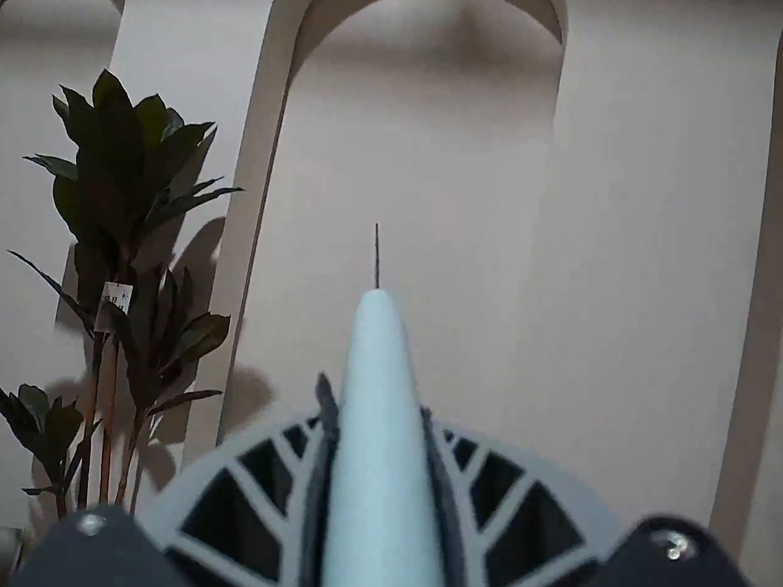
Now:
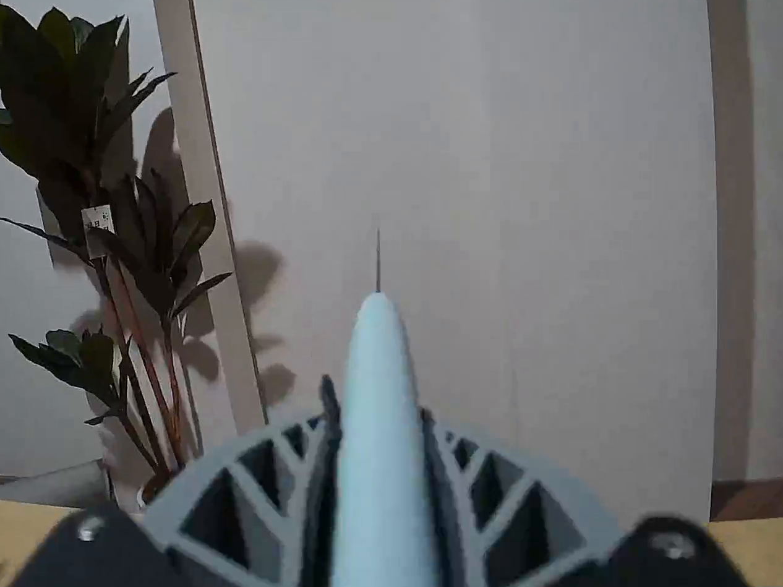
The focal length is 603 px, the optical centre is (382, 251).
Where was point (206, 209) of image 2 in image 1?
[221, 322]
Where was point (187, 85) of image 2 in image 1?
[246, 204]
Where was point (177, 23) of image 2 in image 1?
[259, 148]
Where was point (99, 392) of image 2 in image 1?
[48, 464]
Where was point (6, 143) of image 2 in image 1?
[62, 195]
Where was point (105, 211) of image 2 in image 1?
[126, 291]
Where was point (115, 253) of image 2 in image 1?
[119, 334]
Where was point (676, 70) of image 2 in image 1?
[710, 335]
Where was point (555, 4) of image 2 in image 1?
[610, 240]
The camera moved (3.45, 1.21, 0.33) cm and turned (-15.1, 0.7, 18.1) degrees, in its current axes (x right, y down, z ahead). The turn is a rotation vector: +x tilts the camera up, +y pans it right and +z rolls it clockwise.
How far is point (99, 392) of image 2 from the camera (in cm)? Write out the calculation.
Same point in image 1: (48, 464)
Lens distortion: too large to triangulate
Estimated depth ≈ 151.4 cm
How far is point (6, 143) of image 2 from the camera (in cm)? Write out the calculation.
Same point in image 1: (62, 195)
Lens distortion: too large to triangulate
Estimated depth ≈ 131.5 cm
